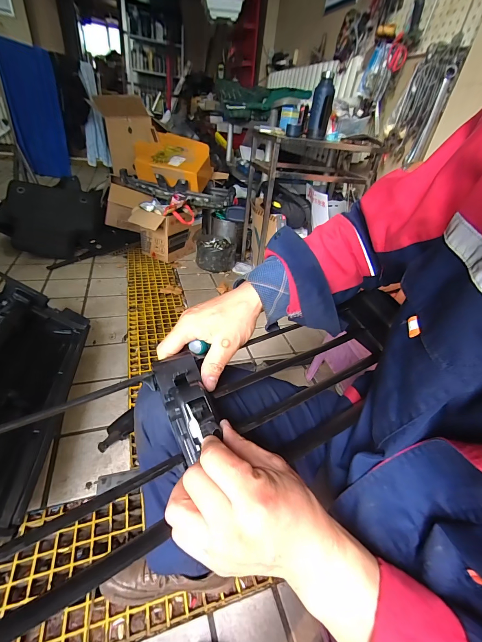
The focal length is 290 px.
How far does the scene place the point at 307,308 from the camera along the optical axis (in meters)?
0.382

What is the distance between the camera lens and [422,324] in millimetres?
247

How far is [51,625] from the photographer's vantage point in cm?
56.8

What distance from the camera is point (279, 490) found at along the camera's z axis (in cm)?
22.1

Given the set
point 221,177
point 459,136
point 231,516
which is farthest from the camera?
point 221,177

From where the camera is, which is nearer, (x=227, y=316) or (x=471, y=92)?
(x=227, y=316)

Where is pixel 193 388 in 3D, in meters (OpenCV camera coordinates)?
(-0.053, 0.075, 0.319)

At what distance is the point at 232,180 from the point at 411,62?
1.265 metres

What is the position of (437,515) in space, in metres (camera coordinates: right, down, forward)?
(0.179, 0.177, 0.263)

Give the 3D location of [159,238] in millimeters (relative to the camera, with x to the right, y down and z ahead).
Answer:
(-566, -574, 1996)

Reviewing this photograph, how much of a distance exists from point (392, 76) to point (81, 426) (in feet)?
7.144

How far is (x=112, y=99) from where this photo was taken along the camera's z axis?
2.084m

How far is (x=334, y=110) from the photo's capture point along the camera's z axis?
5.187ft

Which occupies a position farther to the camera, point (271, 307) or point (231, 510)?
point (271, 307)

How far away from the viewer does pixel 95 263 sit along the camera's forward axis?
1.898 m

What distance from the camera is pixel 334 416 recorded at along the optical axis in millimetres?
410

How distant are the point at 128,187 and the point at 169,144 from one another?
427 millimetres

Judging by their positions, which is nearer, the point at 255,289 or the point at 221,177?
the point at 255,289

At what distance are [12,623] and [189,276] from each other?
1.767 m

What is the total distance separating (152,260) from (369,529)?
2015 millimetres

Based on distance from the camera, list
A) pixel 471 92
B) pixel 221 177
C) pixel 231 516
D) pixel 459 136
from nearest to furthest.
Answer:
pixel 231 516 < pixel 459 136 < pixel 471 92 < pixel 221 177

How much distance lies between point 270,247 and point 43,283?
171.1 cm

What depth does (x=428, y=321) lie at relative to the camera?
23.9 cm
